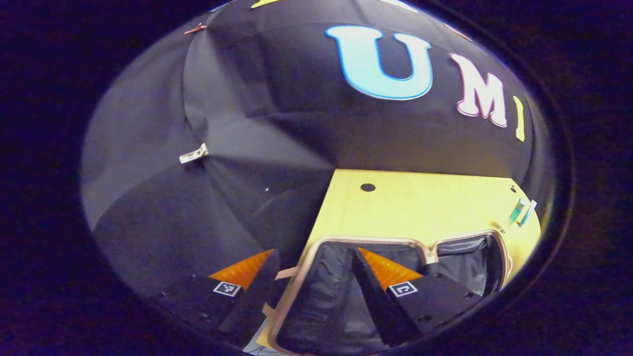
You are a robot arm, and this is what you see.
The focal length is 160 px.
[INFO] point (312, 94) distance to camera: 16 inches
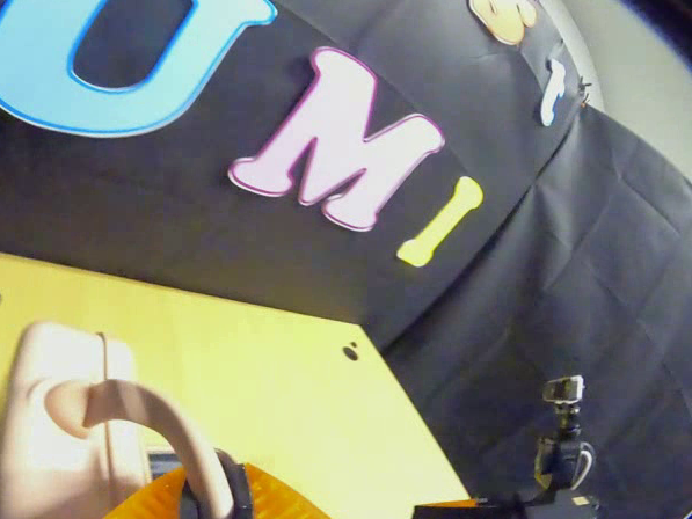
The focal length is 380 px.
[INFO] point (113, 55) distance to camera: 13 inches
